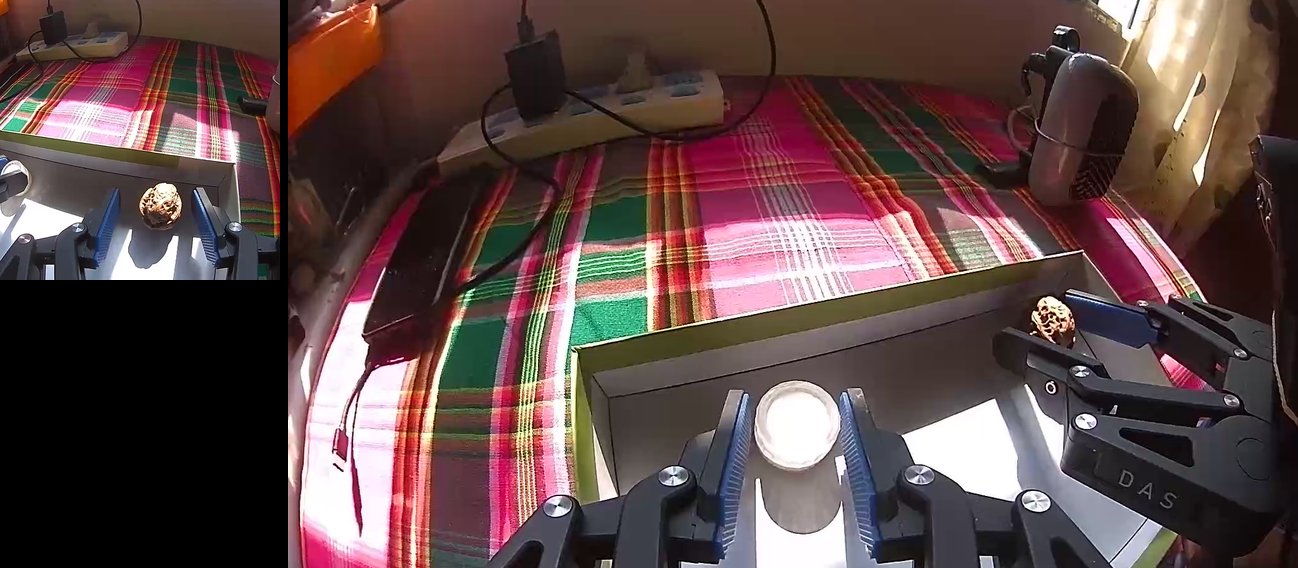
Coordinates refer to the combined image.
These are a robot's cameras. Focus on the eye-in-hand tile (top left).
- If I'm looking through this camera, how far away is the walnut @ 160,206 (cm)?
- It's 10.3 centimetres away.
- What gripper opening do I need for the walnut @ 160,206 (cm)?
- Somewhere near 2.6 centimetres.
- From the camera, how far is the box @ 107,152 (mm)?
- I'd estimate 127 millimetres.
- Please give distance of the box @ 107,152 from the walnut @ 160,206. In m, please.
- Approximately 0.053 metres.
